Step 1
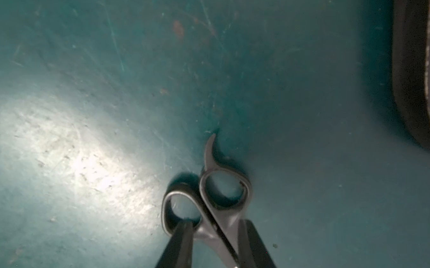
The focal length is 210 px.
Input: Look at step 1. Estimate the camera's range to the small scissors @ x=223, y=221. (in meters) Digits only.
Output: 0.127
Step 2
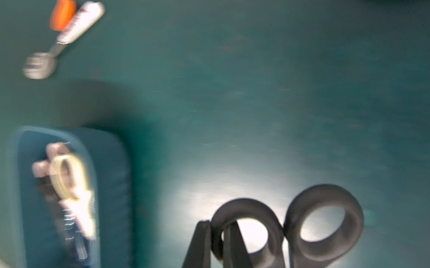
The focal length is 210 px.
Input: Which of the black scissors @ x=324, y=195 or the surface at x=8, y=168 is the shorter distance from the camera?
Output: black scissors @ x=324, y=195
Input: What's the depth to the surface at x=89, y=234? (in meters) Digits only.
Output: 0.305
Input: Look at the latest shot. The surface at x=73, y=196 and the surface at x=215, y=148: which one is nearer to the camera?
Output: surface at x=215, y=148
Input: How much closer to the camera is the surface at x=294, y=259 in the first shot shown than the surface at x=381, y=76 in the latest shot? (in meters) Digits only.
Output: 0.026
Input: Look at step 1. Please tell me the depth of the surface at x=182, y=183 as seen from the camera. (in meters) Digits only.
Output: 0.125
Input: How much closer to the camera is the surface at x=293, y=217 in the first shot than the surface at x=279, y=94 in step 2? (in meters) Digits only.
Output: 0.065
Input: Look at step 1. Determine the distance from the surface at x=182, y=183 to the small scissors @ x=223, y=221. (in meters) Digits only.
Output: 0.031
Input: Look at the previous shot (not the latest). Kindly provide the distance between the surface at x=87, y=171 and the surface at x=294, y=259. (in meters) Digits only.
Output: 0.137
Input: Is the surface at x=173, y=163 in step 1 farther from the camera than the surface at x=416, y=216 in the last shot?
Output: no
